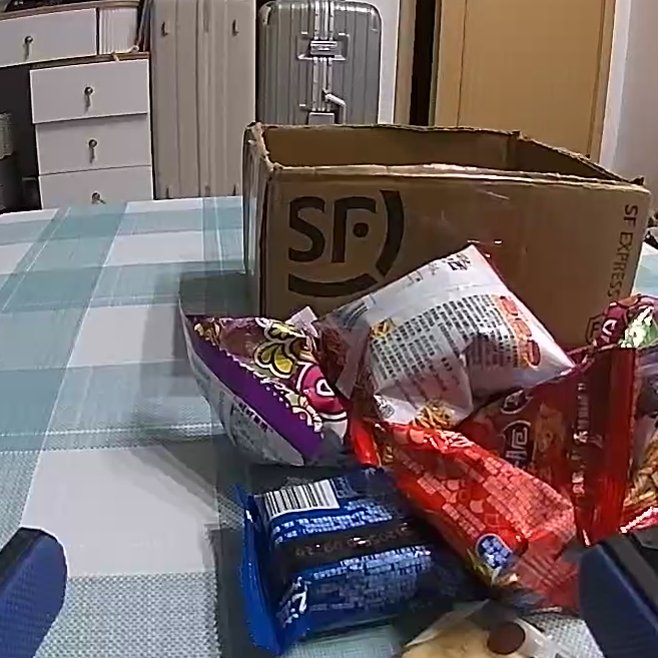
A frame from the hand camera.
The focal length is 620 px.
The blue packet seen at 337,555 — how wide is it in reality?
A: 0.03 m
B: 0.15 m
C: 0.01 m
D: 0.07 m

D

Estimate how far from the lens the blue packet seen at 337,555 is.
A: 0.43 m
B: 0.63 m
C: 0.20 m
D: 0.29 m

C

